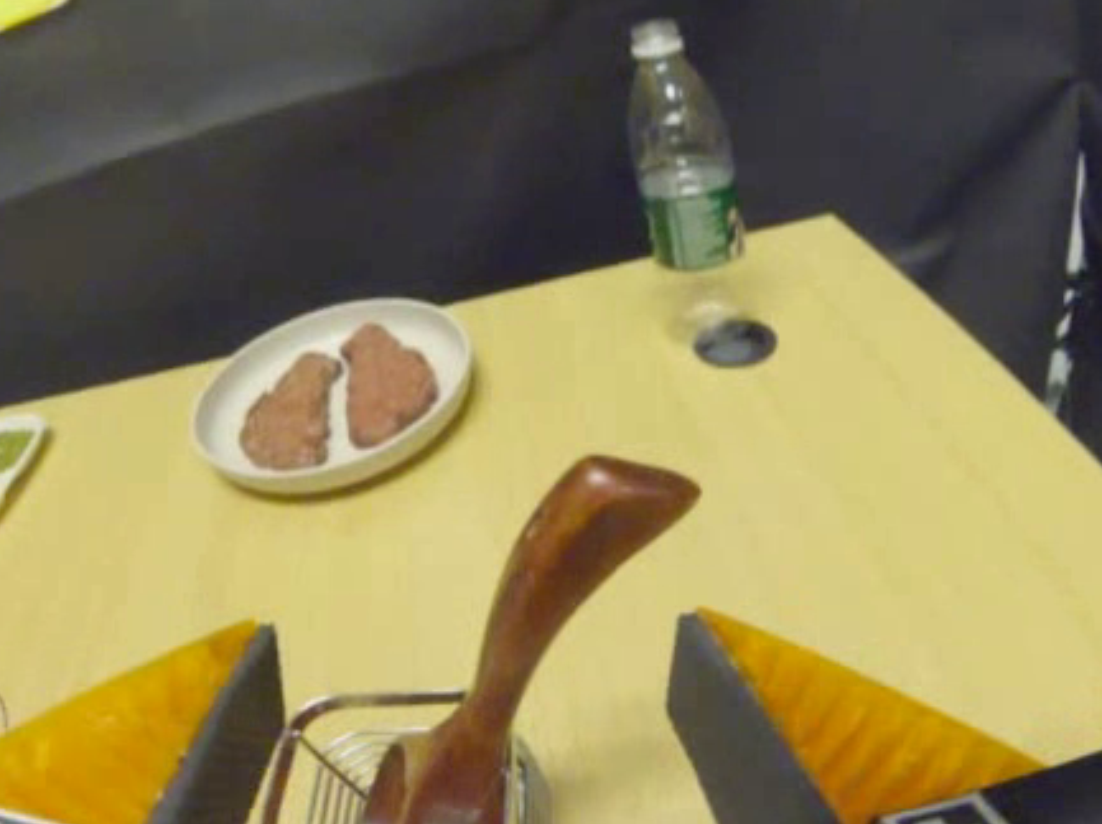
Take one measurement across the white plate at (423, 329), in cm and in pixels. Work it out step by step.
Actual size ~ 20.2 cm
Edge pixels: (199, 452), (468, 344)
Apparent size = sqrt((468 - 199)**2 + (452 - 344)**2) = 290 px
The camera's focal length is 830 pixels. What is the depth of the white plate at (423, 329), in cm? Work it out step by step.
Distance from the camera = focal length * actual size / apparent size = 830 * 20.2 / 290 = 57.8 cm
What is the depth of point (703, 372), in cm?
48.2
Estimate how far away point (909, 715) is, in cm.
9.4
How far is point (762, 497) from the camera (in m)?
0.378
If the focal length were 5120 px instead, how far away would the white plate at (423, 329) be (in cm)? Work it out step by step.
Distance from the camera = focal length * actual size / apparent size = 5120 * 20.2 / 290 = 356.6 cm
